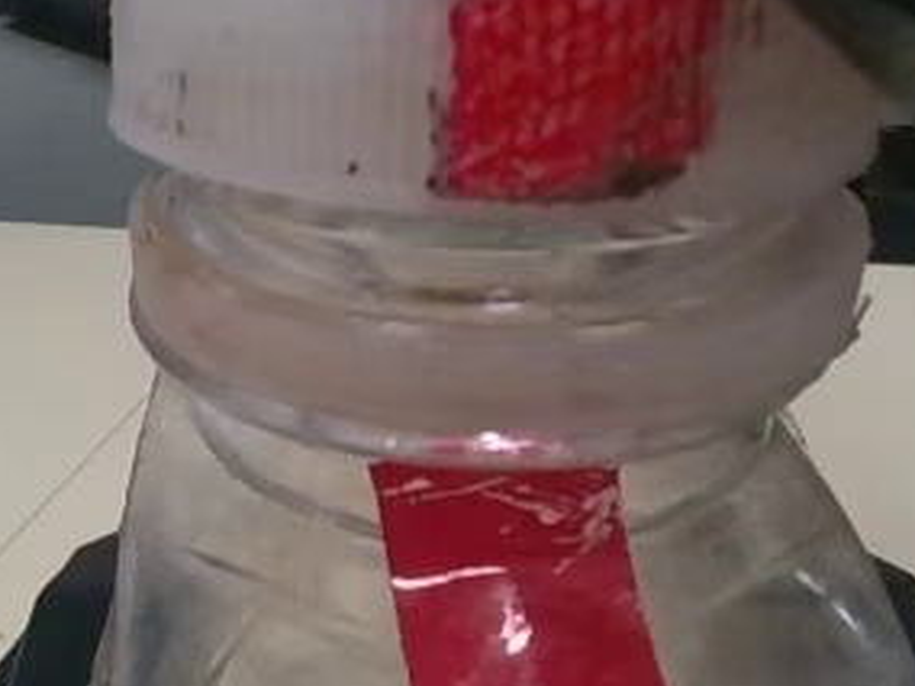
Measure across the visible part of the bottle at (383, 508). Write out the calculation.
Physical size ≈ 3.8 cm
Edge pixels: (130, 508), (836, 508)
Size in pixels = 836 - 130 = 706 px
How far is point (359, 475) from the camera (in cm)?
6.2
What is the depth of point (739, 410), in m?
0.06
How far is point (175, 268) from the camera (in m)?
0.06
